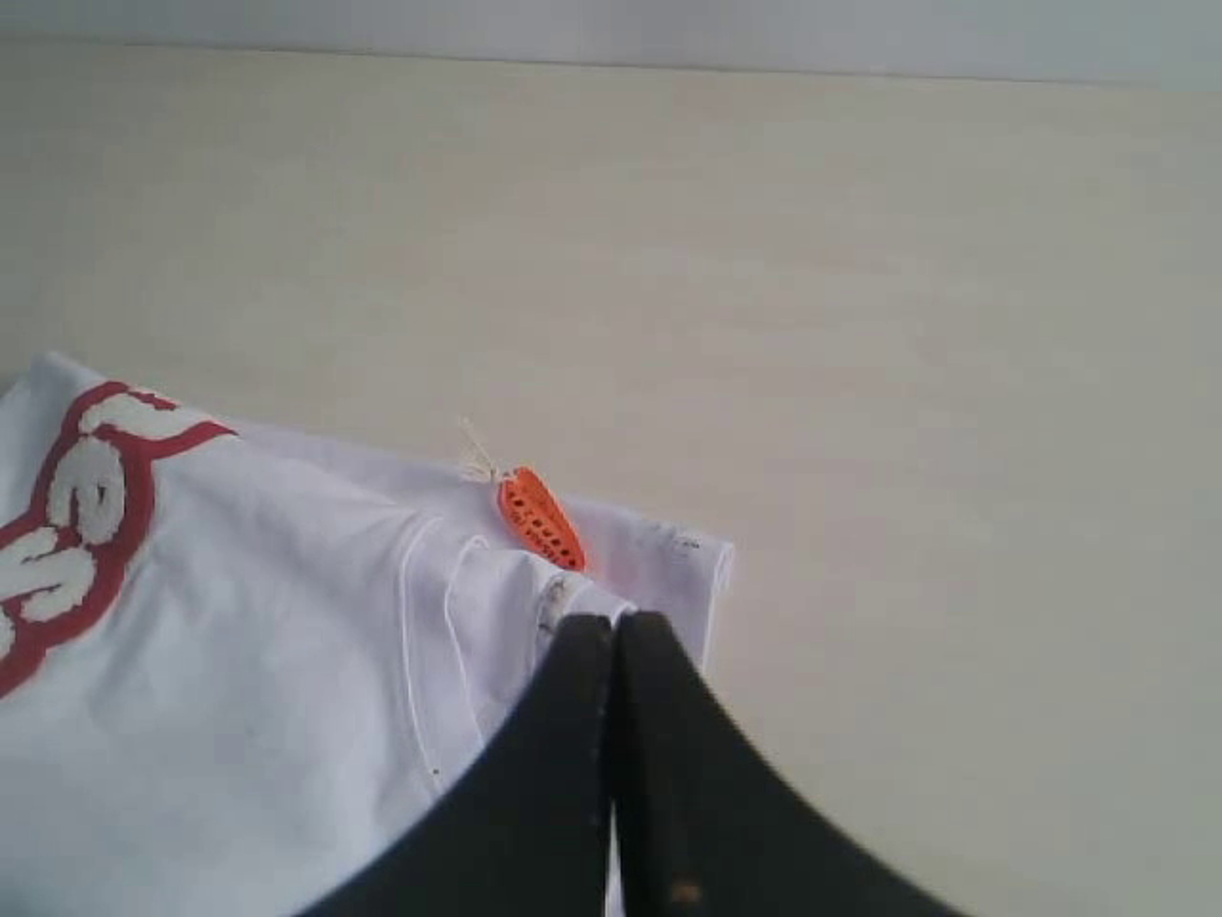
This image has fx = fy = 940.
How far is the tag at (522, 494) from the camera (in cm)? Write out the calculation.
Physical size ~ 1.9 cm
Edge pixels: (500, 513), (542, 479)
Size in the image = sqrt((542 - 500)**2 + (513 - 479)**2) = 54 px
Depth = focal length * physical size / size in the image = 940 * 1.9 / 54 = 33.1 cm
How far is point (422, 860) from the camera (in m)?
0.067
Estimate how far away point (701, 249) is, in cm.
45.8
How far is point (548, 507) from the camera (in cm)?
34.1
